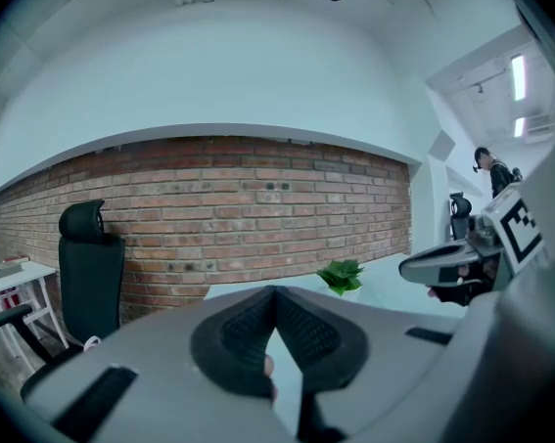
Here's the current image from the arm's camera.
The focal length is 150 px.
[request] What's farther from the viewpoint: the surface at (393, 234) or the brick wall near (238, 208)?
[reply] Of the surface at (393, 234) and the brick wall near (238, 208), the more distant from the viewpoint is the surface at (393, 234).
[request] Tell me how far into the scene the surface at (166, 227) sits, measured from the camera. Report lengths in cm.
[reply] The range from the camera to the surface at (166, 227) is 55.5 centimeters.
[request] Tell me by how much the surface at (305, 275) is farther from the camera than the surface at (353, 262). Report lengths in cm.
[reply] From the camera, the surface at (305, 275) is more distant than the surface at (353, 262) by 28.3 centimeters.
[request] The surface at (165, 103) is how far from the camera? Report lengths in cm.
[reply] The surface at (165, 103) sits 40.2 centimeters from the camera.
